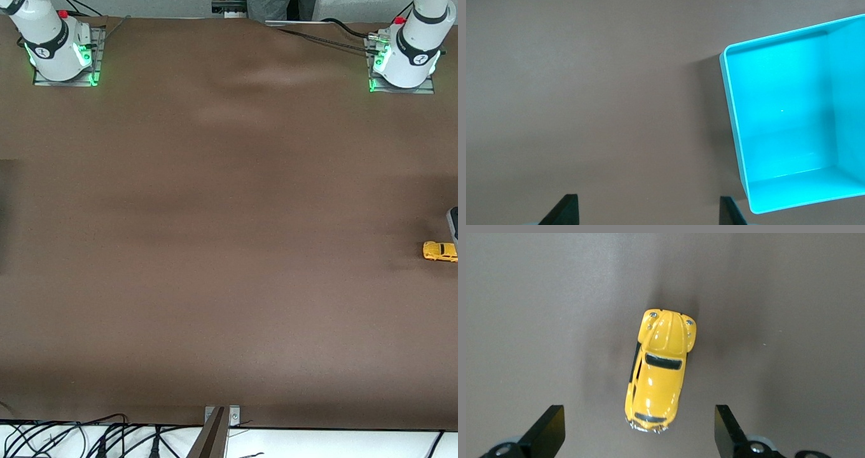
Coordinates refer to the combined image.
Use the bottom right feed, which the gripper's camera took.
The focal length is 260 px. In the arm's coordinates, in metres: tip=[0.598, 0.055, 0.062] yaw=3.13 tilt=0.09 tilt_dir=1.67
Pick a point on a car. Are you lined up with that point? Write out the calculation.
Car: pixel (659, 371)
Where the gripper would land: (642, 384)
Gap right in the picture: about 0.014 m
Gap up in the picture: about 0.010 m
Picture right, in the arm's axes = (cos(yaw), sin(yaw)) = (cos(3.13), sin(3.13)) = (-1.000, 0.012)
Picture up, in the arm's axes = (-sin(yaw), cos(yaw)) = (-0.012, -1.000)
Move = gap right * picture right + gap up * picture up = 0.014 * (-1.000, 0.012) + 0.010 * (-0.012, -1.000) = (-0.014, -0.010) m
Goal = tip + move = (0.598, 0.055) + (-0.014, -0.010) = (0.584, 0.045) m
Length of the move = sqrt((-0.014)^2 + (-0.010)^2) = 0.017 m
Lined up (within 0.02 m)? 0.017 < 0.02, so yes
